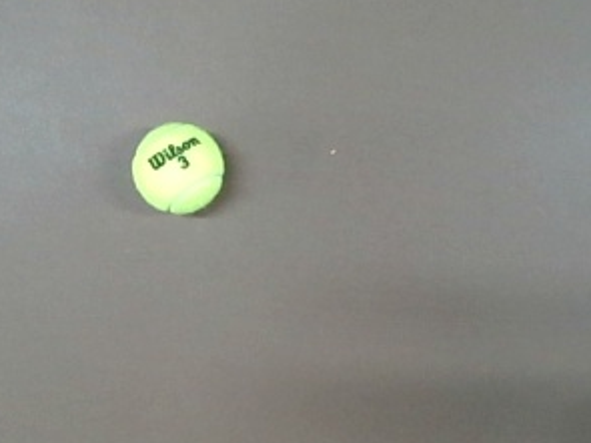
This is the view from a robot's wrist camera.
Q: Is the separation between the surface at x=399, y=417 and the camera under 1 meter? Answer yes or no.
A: yes
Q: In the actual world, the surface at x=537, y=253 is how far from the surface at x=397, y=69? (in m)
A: roughly 0.189 meters
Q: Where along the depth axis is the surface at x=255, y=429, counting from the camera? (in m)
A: roughly 0.639 meters
